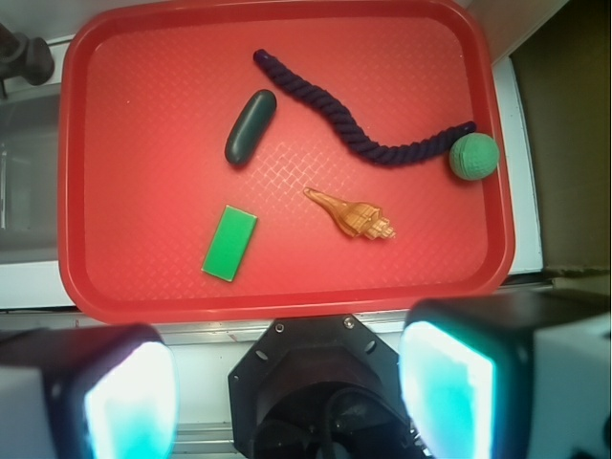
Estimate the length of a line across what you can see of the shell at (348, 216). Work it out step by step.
True size ≈ 2.6 cm
Edge pixels: (344, 232), (352, 203)
Size in pixels = √((352 − 344)² + (232 − 203)²) = 30 px
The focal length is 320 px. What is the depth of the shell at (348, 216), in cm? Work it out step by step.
Depth = focal length × true size ÷ size in pixels = 320 × 2.6 ÷ 30 = 27.7 cm
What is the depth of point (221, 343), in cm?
27.9
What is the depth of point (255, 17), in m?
0.294
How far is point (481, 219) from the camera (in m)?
0.283
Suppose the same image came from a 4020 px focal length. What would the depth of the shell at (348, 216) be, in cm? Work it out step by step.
Depth = focal length × true size ÷ size in pixels = 4020 × 2.6 ÷ 30 = 348.4 cm
